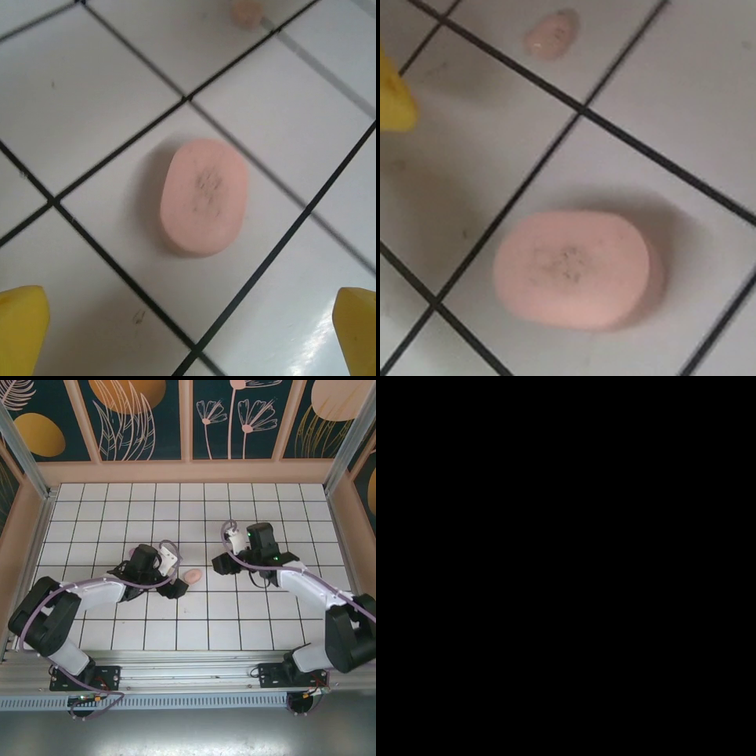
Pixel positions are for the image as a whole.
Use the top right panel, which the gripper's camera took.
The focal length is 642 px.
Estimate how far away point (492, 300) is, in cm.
25.3
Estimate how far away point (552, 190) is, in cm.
26.0
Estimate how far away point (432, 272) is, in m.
0.27
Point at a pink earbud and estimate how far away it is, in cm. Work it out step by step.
Pixel: (552, 34)
Edge pixels: (533, 55), (576, 13)
Apparent size = sqrt((576 - 533)^2 + (55 - 13)^2) = 60 px
Real size ≈ 2.8 cm
Depth = focal length * real size / apparent size = 642 * 2.8 / 60 = 30.0 cm
